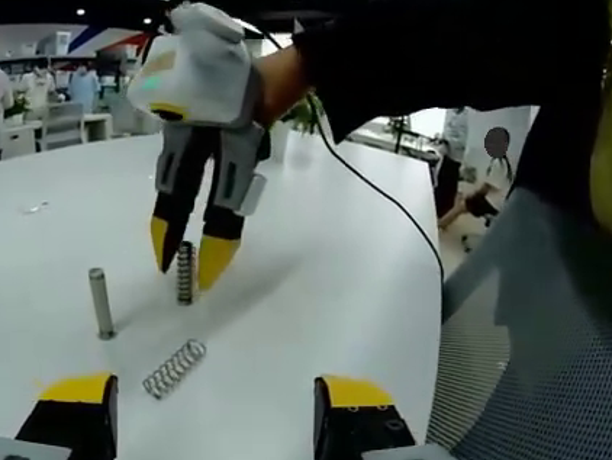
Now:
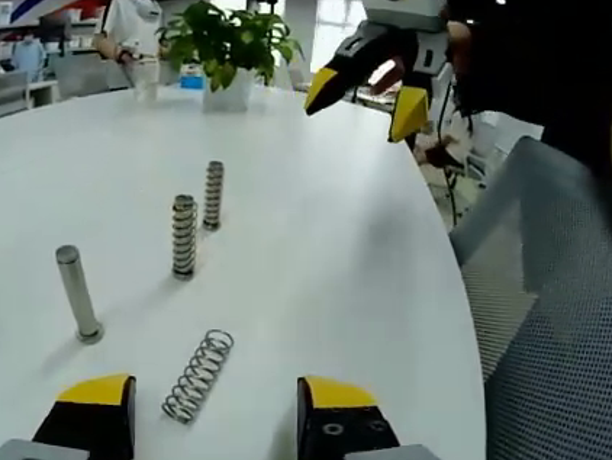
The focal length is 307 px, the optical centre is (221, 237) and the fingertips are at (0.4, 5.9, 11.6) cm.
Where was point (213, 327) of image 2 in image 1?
[194, 337]
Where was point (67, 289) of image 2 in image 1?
[92, 297]
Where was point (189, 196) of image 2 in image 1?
[190, 243]
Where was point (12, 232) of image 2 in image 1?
[56, 254]
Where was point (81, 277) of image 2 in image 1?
[105, 292]
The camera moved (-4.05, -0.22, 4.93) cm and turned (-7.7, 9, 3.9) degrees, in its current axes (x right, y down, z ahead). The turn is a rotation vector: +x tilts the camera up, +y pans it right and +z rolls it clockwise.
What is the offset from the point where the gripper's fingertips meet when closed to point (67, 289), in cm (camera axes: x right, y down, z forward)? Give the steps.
In image 1: (92, 297)
Lens distortion: too large to triangulate
Depth ~ 13.5 cm
Right of the camera ~ -7.5 cm
Down from the camera ~ 2.5 cm
From the fingertips = (right, down, depth) - fingertips = (-7.5, 2.5, 13.5) - (0.4, 5.9, 11.6) = (-7.9, -3.4, 1.9) cm
Between the fingers? no
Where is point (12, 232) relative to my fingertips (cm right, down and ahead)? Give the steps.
In image 1: (56, 254)
Lens distortion: too large to triangulate
Depth ~ 23.9 cm
Right of the camera ~ -19.5 cm
Down from the camera ~ -0.4 cm
From the fingertips = (right, down, depth) - fingertips = (-19.5, -0.4, 23.9) - (0.4, 5.9, 11.6) = (-19.9, -6.3, 12.3) cm
Between the fingers? no
